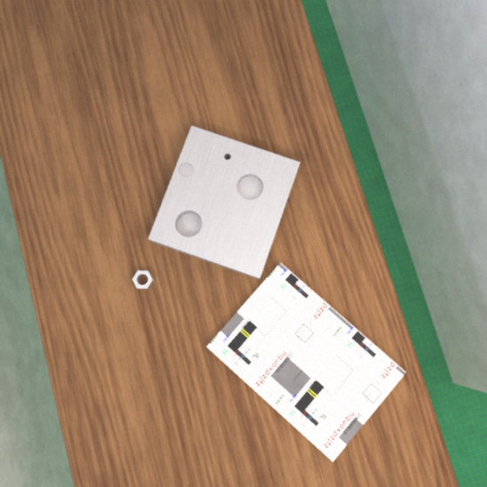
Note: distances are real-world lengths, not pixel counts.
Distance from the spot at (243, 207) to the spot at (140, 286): 19 cm
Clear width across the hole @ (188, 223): 4 cm
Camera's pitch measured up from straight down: 8°
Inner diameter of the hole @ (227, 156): 1 cm
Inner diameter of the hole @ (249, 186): 4 cm
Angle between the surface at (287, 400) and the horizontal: 0°
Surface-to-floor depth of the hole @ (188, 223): 2 cm
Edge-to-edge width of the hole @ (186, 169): 2 cm
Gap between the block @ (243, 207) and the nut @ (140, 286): 4 cm
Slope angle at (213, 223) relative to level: 0°
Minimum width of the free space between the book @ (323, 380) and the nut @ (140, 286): 12 cm
